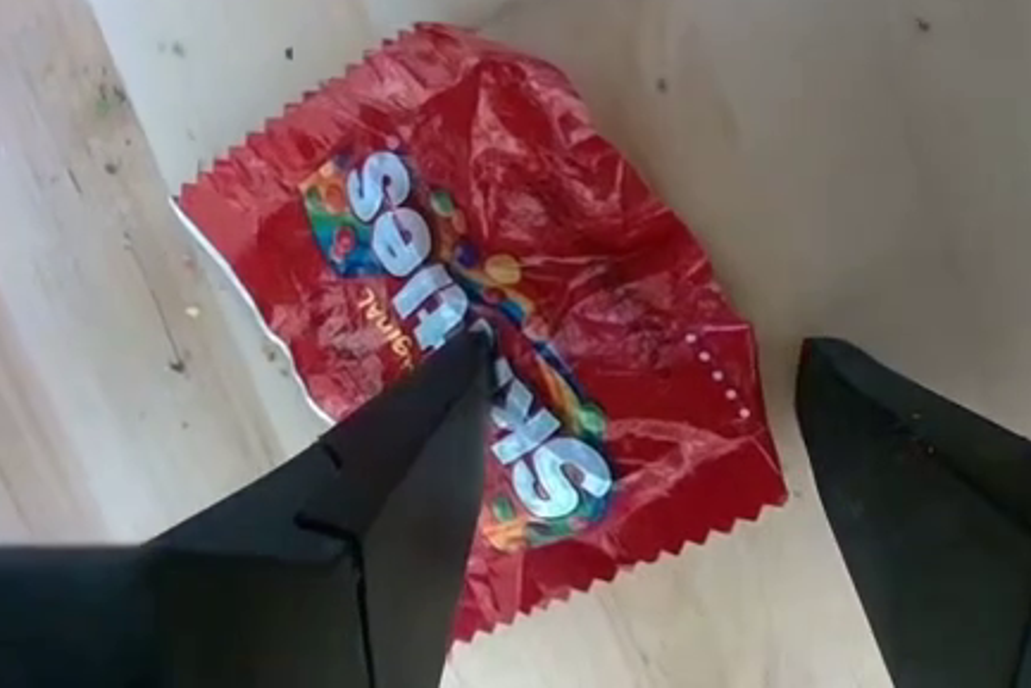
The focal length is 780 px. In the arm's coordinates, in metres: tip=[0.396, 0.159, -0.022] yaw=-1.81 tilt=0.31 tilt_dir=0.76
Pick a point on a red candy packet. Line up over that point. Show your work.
Red candy packet: at (432, 213)
Spot straight below the gripper: (669, 387)
Error right in the image ≈ -0.030 m
Error up in the image ≈ 0.026 m
Image right, in the arm's axes = (cos(yaw), sin(yaw)) = (cos(-1.81), sin(-1.81)) = (-0.237, -0.972)
Image up, in the arm's axes = (-sin(yaw), cos(yaw)) = (0.972, -0.237)
Move = error right · image right + error up · image up = -0.030 · (-0.237, -0.972) + 0.026 · (0.972, -0.237) = (0.032, 0.023) m
Target = tip + move = (0.396, 0.159) + (0.032, 0.023) = (0.428, 0.182) m
Length of the move = √(0.032² + 0.023²) = 0.039 m
Already lined up (within 0.02 m)? 0.039 ≥ 0.02, so no
